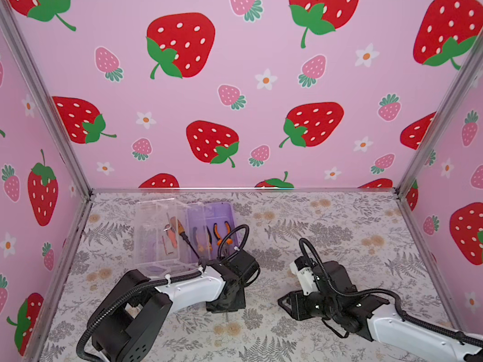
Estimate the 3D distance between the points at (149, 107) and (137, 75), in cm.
10.1
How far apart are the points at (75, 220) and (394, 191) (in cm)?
119.9
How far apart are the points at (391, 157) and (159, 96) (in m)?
0.82
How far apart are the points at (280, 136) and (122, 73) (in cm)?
52.2
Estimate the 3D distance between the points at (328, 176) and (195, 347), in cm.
77.2
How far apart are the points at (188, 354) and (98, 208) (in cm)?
62.3
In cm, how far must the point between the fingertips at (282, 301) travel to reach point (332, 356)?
18.9
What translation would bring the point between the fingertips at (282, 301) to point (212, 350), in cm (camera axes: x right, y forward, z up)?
-18.6, -0.5, -12.9
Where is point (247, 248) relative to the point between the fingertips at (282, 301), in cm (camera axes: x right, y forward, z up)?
-8.0, 20.3, 12.3
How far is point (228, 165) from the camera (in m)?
1.20
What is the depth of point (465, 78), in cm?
91.8
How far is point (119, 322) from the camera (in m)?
0.51
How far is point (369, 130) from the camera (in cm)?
109.0
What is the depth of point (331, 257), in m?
1.05
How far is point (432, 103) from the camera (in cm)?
101.4
